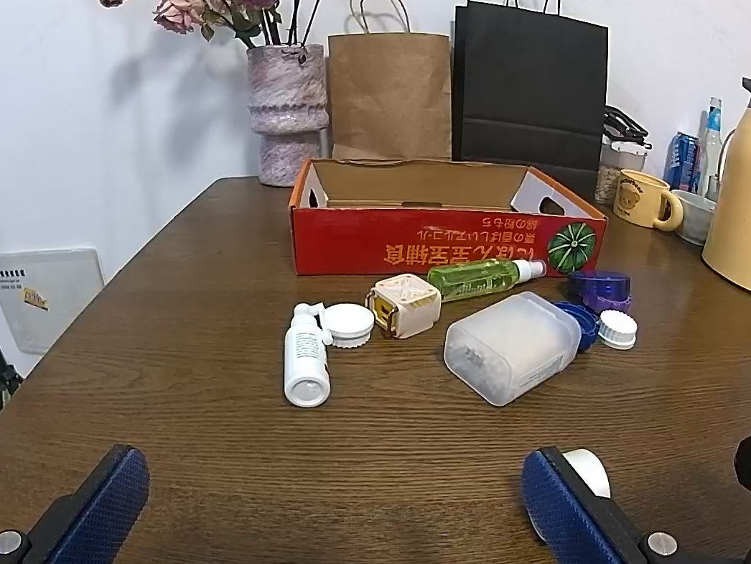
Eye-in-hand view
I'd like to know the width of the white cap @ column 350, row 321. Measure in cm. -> Just about 3.7 cm.
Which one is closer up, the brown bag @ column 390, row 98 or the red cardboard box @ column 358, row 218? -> It looks like the red cardboard box is nearer.
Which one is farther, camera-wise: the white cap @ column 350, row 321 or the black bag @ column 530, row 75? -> I'd go with the black bag.
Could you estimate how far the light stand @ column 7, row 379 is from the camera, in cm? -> About 69.8 cm.
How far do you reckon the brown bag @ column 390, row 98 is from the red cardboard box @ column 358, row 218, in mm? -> I'd say 385 mm.
